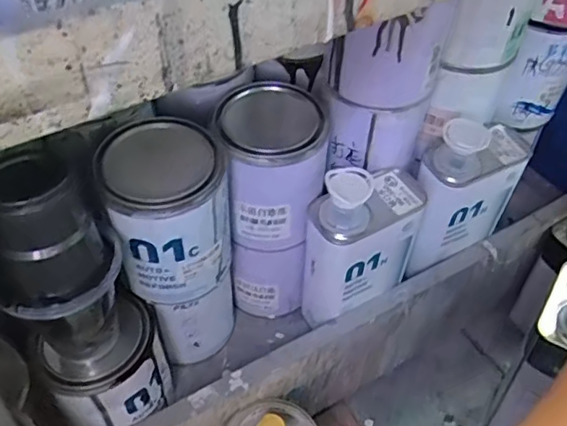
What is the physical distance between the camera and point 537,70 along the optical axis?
0.606 metres

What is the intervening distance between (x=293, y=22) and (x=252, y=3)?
1.08 inches

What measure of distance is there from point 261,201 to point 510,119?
33.1 centimetres

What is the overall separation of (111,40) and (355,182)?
0.297 m

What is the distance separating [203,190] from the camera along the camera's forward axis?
0.431 meters

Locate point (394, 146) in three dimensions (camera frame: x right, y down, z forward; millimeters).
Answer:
(106, -63, 539)

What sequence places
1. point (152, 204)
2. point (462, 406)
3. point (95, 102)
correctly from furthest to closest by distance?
point (462, 406), point (152, 204), point (95, 102)

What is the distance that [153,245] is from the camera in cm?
44.6

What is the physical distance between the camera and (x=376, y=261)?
0.556m

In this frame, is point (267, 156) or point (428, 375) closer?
point (267, 156)

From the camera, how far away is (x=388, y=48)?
1.445 feet

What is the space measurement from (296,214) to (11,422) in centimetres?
29.0

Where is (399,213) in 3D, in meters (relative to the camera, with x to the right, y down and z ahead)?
(0.109, 0.000, 0.528)

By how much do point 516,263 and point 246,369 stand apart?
415 mm

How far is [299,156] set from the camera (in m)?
0.480

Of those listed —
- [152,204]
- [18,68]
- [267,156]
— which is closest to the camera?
[18,68]

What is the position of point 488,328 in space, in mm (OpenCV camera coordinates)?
(298, 168, 820)

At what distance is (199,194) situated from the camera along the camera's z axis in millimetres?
430

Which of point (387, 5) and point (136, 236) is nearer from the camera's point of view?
point (387, 5)

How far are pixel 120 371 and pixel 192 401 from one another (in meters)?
0.094

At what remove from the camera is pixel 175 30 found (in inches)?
9.72

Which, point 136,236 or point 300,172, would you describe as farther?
point 300,172

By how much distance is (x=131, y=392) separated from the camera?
0.503 metres
